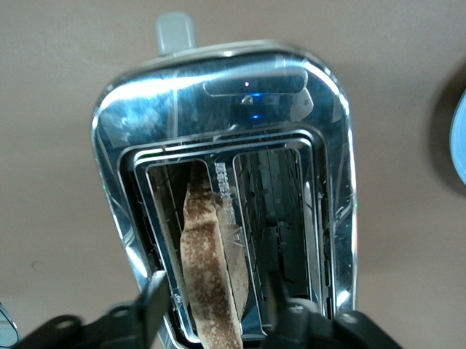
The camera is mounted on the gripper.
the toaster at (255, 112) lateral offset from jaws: 0.021 metres right
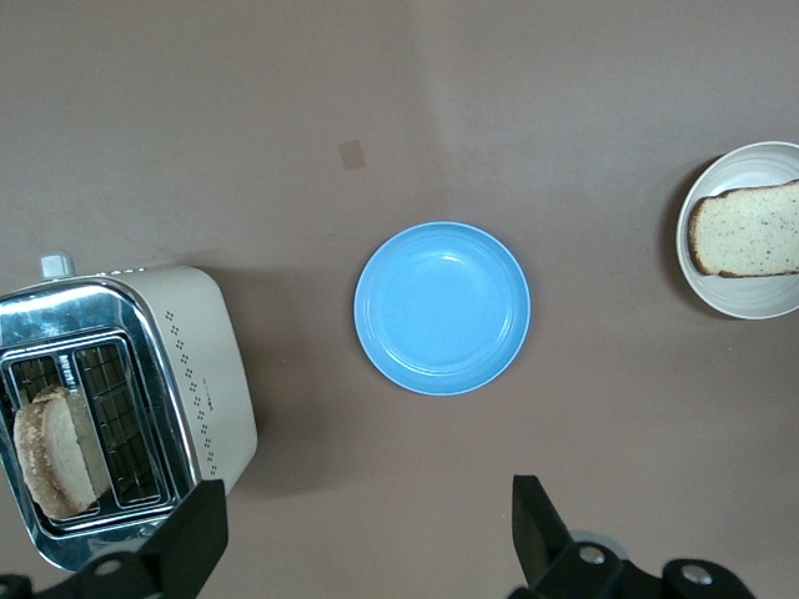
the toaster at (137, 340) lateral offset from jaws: 0.203 metres left
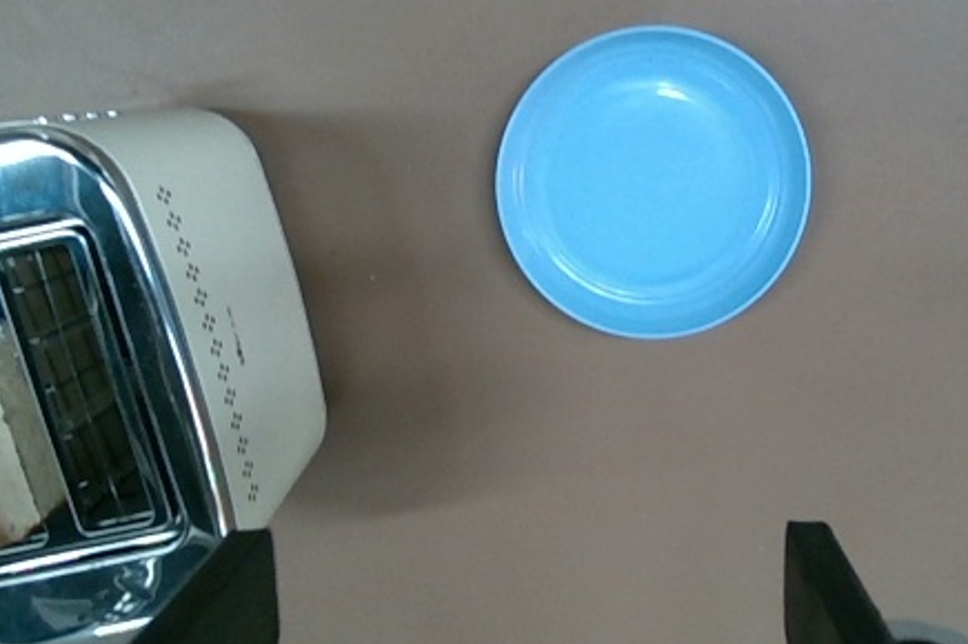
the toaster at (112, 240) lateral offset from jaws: 0.205 metres left
